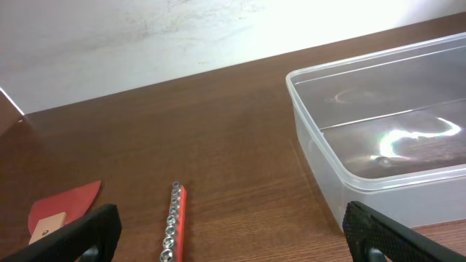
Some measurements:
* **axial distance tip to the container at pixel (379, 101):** 24 cm.
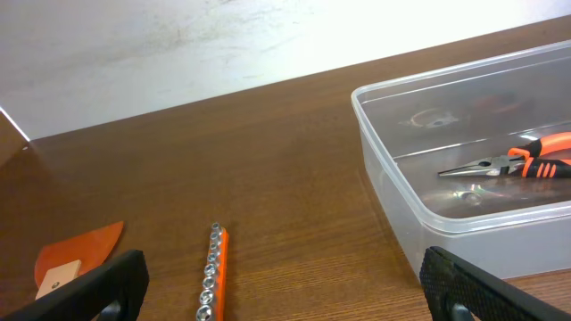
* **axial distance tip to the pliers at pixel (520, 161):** 19 cm.
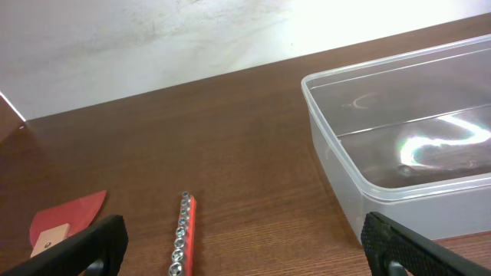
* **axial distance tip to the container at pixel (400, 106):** 24 cm.
